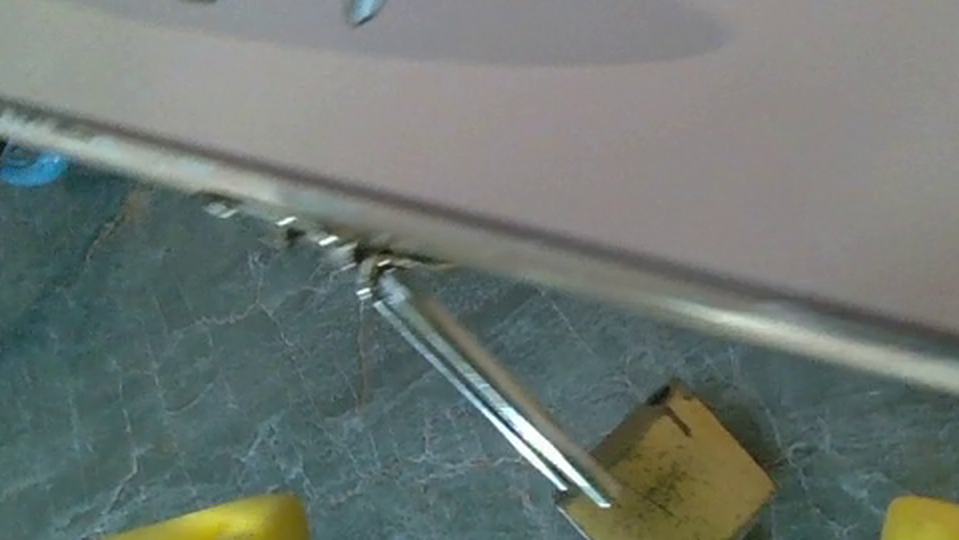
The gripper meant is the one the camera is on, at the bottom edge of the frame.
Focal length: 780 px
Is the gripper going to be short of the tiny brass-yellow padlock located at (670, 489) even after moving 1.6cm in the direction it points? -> Yes.
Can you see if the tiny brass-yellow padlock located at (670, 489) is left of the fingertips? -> No.
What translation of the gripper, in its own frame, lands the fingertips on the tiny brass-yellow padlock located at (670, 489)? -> 1.3cm right, 2.4cm down and 3.3cm forward.
